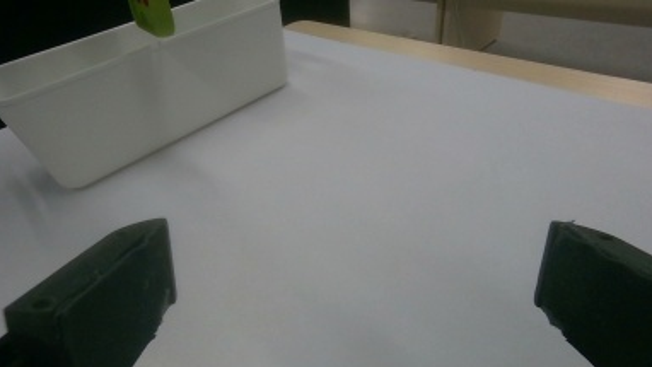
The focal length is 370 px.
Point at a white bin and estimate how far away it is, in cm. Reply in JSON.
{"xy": [128, 84], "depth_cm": 31.6}
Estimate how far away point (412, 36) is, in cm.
227.3
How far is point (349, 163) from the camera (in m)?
0.32
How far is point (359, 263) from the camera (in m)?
0.24
